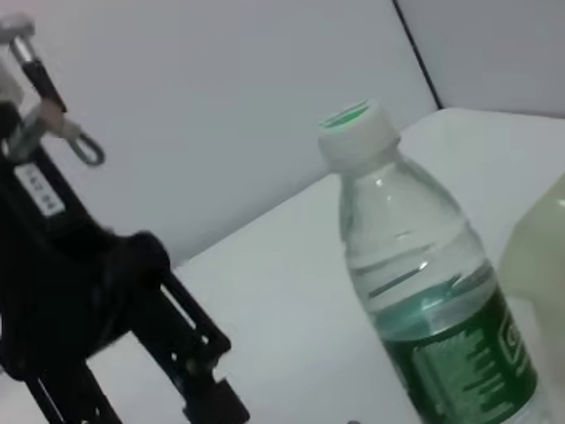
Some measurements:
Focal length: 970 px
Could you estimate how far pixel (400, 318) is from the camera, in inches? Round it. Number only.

16

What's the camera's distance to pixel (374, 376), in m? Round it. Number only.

0.57

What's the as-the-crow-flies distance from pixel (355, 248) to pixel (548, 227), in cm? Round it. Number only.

15

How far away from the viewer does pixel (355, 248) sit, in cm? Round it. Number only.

42

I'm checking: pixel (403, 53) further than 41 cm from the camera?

yes

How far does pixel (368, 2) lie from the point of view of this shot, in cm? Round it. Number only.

94

